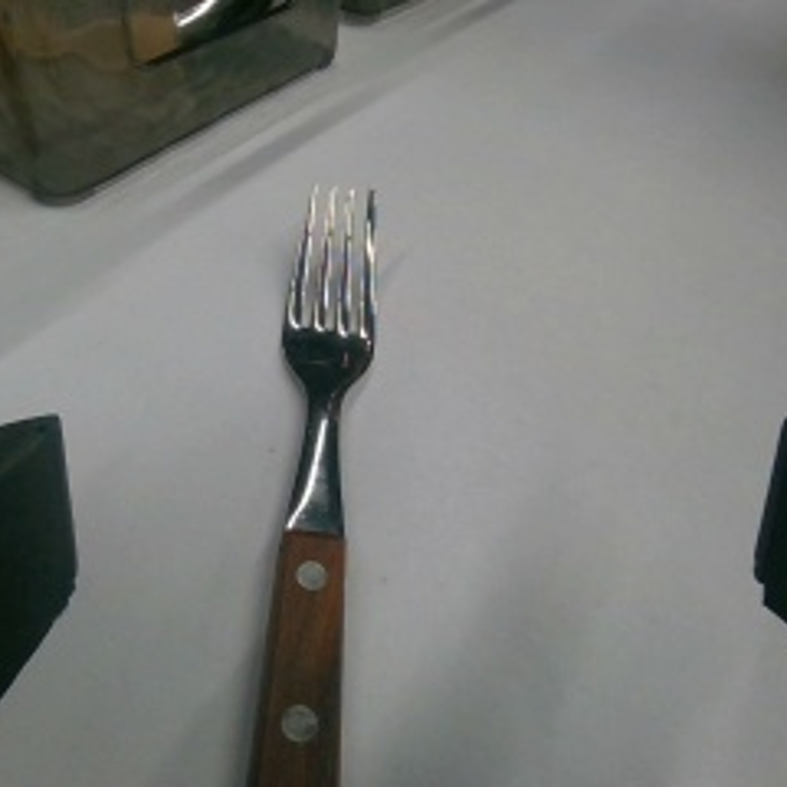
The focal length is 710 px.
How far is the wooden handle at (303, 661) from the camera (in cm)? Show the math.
Real size ≈ 1.3 cm
Edge pixels: (266, 657), (337, 665)
Apparent size = √((337 - 266)² + (665 - 657)²) = 71 px
Distance = focal length · real size / apparent size = 710 · 1.3 / 71 = 13.0 cm
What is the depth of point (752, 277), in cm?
22.9
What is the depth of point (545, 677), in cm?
13.5
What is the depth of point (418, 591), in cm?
14.4
